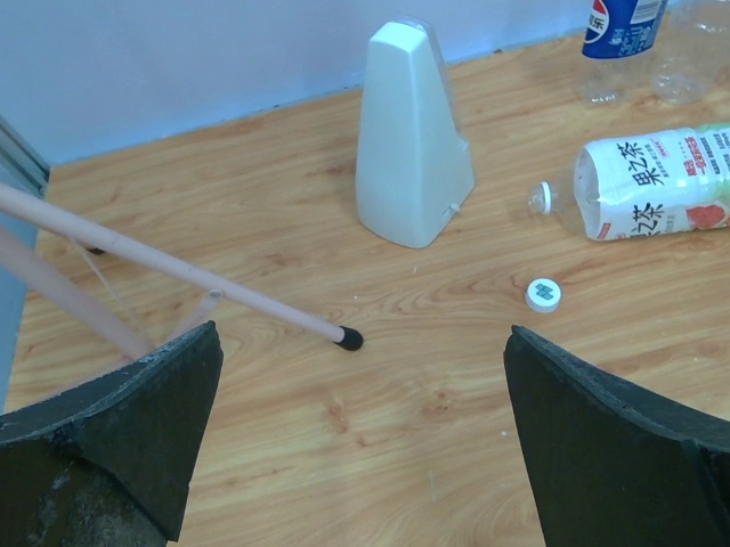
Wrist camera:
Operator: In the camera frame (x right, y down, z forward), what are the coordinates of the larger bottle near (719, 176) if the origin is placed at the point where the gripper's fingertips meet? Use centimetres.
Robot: (29.7, -10.3, 26.0)
